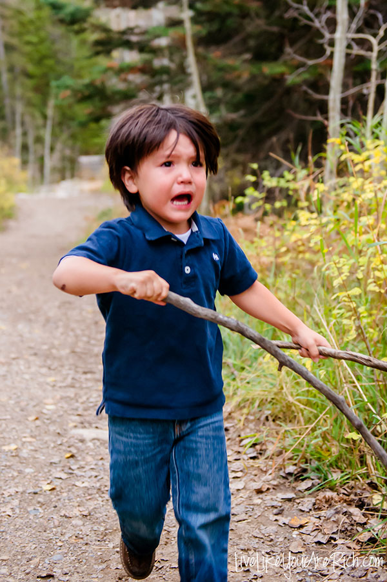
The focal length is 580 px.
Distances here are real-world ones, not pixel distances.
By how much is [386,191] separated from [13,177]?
23.1 meters

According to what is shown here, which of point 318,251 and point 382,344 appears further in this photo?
point 318,251

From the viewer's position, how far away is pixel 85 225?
1655cm

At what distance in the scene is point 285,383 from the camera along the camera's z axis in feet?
12.0

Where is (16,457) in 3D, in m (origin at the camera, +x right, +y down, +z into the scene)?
(-1.11, 1.04, 3.61)

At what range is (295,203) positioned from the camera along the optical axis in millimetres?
7848

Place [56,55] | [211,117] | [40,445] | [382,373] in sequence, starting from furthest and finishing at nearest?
[56,55]
[211,117]
[40,445]
[382,373]

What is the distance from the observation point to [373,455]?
9.30 feet

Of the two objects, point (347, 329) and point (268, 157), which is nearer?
point (347, 329)

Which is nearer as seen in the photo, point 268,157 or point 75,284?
point 75,284

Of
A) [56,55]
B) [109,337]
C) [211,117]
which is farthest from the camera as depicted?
[56,55]

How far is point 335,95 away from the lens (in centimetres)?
612

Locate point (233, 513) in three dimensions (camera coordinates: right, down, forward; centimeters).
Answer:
(21, 116, 302)

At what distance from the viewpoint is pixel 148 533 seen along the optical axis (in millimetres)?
2102

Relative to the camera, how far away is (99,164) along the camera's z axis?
3962 centimetres

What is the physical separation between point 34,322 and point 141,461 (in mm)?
5253

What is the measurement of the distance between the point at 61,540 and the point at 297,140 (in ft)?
24.9

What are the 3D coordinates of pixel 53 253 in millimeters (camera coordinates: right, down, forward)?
(-2964, -801, 12266)

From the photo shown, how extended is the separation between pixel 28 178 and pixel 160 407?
38.5 metres

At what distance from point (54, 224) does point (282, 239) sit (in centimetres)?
1406

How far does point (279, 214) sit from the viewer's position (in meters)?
8.41

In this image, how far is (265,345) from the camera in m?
1.58

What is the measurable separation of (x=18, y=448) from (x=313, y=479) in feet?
6.14
